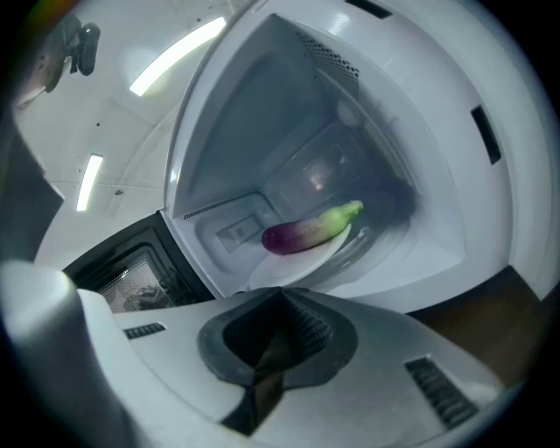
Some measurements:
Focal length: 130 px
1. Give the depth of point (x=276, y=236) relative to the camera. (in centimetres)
about 17.2 centimetres
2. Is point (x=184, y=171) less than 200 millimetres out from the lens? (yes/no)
yes
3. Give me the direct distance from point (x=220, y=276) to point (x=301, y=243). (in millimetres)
about 159 millimetres
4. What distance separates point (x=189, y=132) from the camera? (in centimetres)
about 9.2 centimetres
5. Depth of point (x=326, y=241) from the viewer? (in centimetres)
about 14.2 centimetres
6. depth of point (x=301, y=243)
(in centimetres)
about 15.1 centimetres
